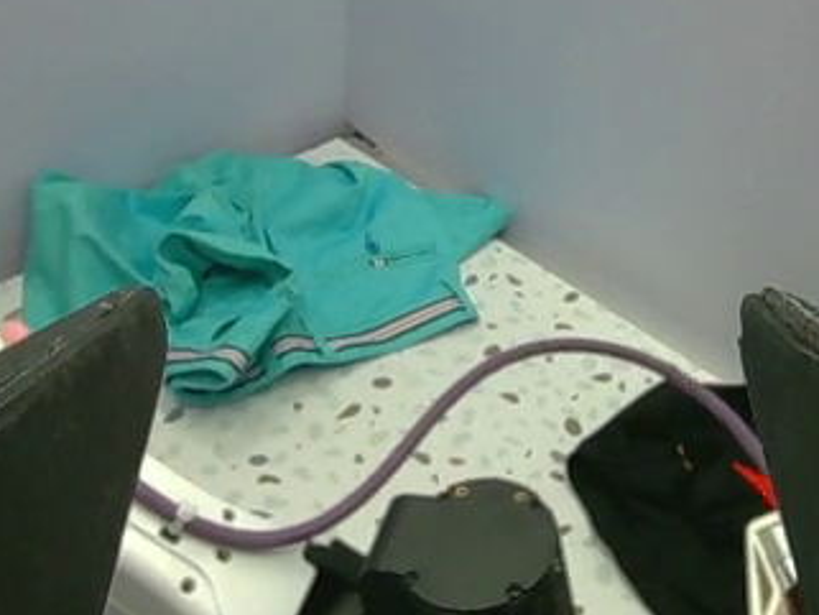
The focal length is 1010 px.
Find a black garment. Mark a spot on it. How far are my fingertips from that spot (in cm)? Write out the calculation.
Where the fingertips would meet: pixel (447, 304), depth ≈ 14.9 cm
Black garment: pixel (659, 488), depth ≈ 79.5 cm
Forward = object depth − fingertip depth = 79.5 − 14.9 = 64.6 cm
Right of the fingertips ≈ 16.2 cm
Down from the fingertips ≈ 22.4 cm
Total distance = √(forward² + right² + down²) = √(64.6² + 16.2² + 22.4²) = 70.3 cm
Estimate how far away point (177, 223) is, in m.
0.97
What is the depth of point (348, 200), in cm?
104.2
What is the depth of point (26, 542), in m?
0.10
